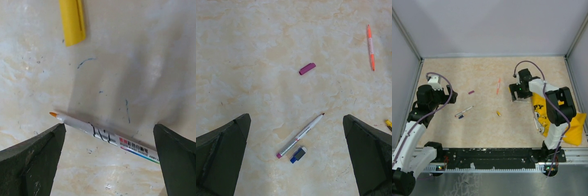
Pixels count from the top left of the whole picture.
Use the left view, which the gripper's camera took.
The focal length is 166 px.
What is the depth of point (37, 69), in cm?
13.7
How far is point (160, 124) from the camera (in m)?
0.138
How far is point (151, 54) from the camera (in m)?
0.122
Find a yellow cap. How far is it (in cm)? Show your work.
Location: (72, 21)
Edge pixels: (62, 23), (84, 20)
Apparent span = √((84 − 62)² + (23 − 20)²) = 22 px
Physical span ≈ 1.5 cm
Distance = focal length × physical span ÷ apparent span = 166 × 1.5 ÷ 22 = 11.3 cm
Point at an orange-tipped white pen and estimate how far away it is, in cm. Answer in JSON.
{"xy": [105, 137], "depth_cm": 15.6}
